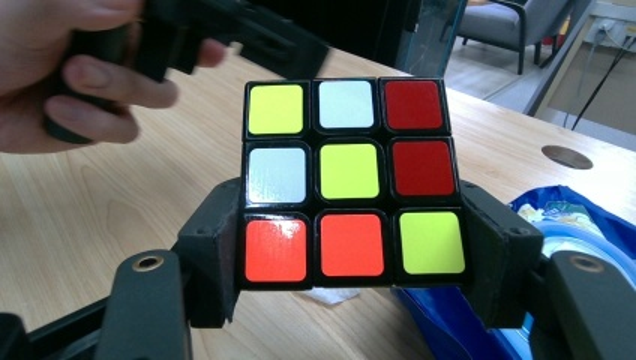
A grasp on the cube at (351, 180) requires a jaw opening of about 0.057 meters.
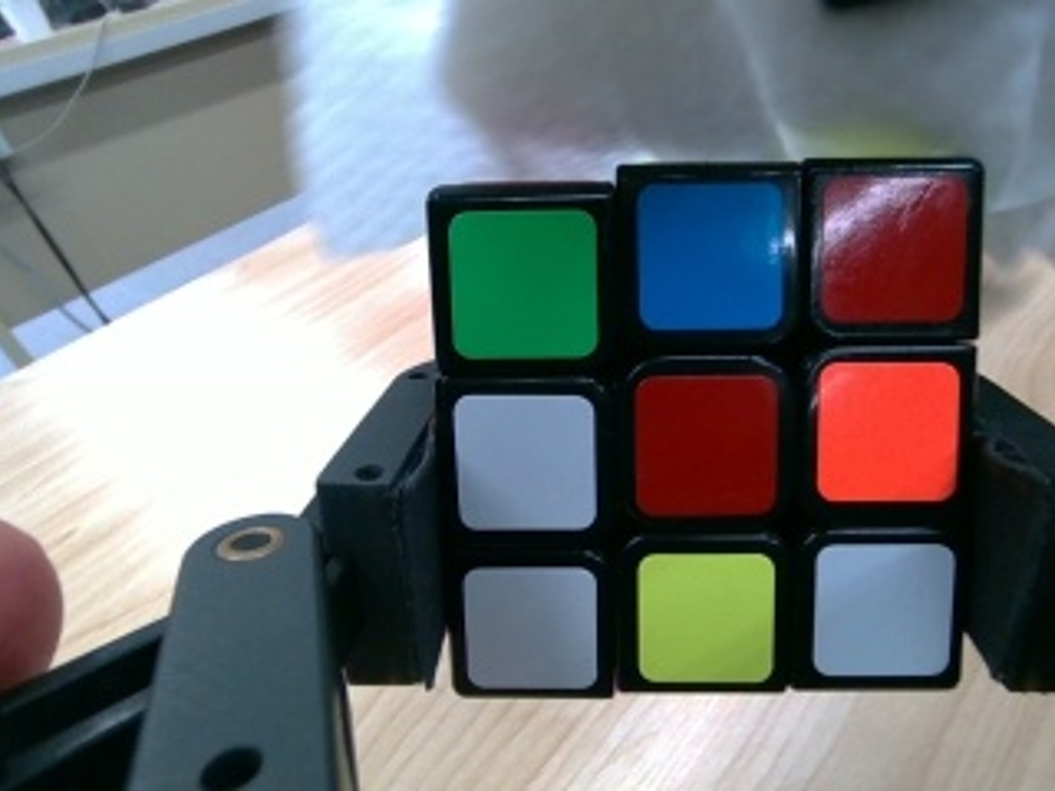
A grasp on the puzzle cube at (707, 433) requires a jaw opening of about 0.061 meters.
